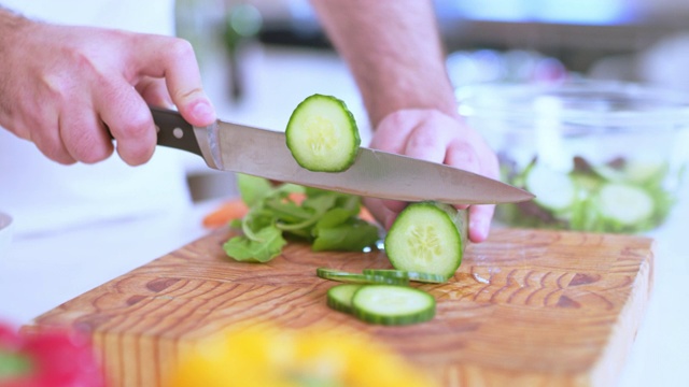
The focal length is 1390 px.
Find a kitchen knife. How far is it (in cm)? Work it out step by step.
Location: (354, 178)
Endpoints: (160, 133), (529, 198)
Apparent span = sqrt((529 - 160)^2 + (198 - 133)^2) = 375 px
Physical span: about 23.5 cm
Depth = focal length * physical span / apparent span = 1390 * 23.5 / 375 = 87.1 cm
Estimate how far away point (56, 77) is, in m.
0.865
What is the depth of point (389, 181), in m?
0.863
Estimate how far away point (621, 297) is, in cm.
80.6
